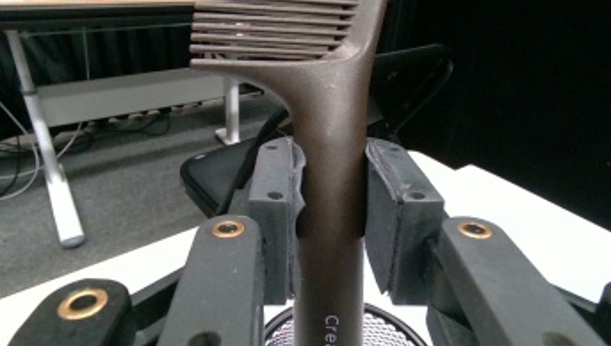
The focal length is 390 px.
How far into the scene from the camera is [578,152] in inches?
41.82

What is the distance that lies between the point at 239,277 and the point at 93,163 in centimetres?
184.3

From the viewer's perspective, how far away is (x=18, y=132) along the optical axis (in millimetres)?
1610

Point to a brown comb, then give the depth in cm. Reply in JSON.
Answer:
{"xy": [332, 118], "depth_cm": 9.8}

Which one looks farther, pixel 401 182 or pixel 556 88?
pixel 556 88

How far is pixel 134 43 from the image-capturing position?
1.72 metres

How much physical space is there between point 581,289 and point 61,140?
188.8 centimetres

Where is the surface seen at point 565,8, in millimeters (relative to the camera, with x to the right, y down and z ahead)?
(689, -437, 1019)

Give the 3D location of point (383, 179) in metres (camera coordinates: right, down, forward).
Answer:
(0.018, 0.001, 0.088)

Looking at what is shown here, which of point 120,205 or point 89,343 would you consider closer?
point 89,343

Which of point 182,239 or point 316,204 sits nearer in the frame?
point 316,204

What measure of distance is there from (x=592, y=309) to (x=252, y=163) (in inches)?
21.26

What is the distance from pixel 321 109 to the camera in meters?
0.10

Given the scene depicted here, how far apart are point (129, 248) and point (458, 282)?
53.48 inches

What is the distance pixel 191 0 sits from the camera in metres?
0.93

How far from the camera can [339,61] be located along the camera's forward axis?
97mm

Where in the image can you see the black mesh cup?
(389, 339)

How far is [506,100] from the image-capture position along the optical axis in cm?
121.8

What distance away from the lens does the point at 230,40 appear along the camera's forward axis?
9.8 centimetres
